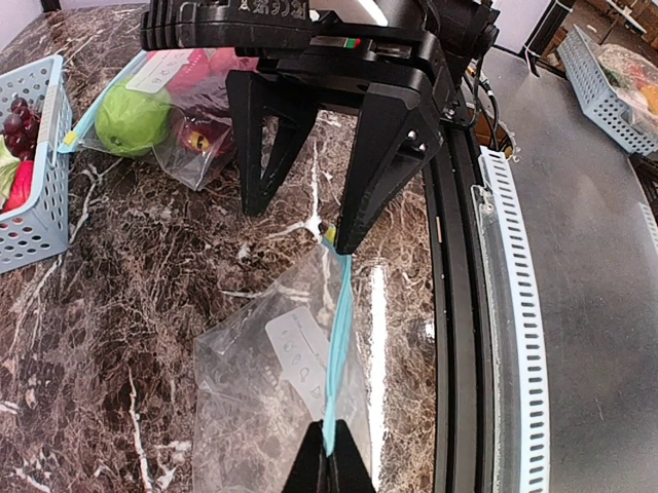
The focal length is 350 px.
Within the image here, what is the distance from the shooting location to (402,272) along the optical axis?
12.03 inches

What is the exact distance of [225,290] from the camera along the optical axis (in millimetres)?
273

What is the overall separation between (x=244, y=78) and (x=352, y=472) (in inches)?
6.53

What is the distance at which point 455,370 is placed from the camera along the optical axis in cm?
27.2

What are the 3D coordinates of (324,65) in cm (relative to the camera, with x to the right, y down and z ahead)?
(0.2, -7.8, 13.7)

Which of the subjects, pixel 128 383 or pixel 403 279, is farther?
pixel 403 279

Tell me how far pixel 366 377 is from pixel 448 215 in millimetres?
184

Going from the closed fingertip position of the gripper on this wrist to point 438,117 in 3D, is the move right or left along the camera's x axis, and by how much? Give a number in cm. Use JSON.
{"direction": "right", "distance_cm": 5.4}

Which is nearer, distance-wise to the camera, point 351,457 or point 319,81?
point 351,457

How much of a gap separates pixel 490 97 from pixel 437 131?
366mm

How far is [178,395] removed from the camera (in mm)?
230

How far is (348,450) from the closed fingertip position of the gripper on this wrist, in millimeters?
20

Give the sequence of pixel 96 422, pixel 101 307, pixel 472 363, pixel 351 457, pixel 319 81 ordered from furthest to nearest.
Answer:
pixel 472 363 → pixel 101 307 → pixel 96 422 → pixel 319 81 → pixel 351 457

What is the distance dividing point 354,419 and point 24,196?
0.313 m

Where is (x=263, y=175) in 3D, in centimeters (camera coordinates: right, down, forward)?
(-3.2, -4.2, 19.6)

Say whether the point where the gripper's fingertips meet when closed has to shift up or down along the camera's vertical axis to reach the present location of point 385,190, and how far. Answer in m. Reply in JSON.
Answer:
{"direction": "up", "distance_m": 0.082}

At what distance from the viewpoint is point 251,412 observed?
23.4 cm

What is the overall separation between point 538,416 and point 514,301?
0.116 meters

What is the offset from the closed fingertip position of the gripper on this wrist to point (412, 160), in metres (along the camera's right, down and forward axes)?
(0.044, -0.098, 0.079)

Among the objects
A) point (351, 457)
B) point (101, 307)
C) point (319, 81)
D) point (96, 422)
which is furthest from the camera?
point (101, 307)

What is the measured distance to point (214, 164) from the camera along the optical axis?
282mm

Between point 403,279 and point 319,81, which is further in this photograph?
point 403,279

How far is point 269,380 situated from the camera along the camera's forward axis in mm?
248

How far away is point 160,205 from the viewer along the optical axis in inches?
11.65

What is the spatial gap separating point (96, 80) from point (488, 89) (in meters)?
0.542

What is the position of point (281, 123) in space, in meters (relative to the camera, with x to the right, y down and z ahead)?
(-0.024, -0.075, 0.204)

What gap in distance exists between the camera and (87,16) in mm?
434
